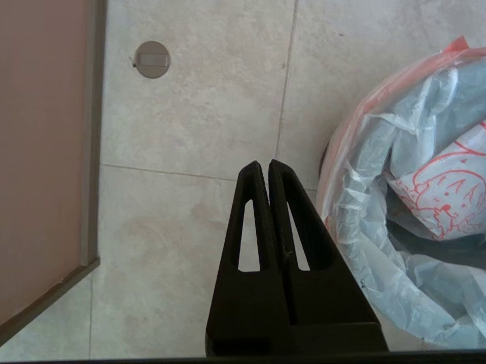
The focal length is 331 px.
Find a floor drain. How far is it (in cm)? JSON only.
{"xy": [152, 59], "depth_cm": 54.7}
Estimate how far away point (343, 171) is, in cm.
28.6
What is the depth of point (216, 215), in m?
0.584
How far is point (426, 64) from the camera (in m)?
0.283
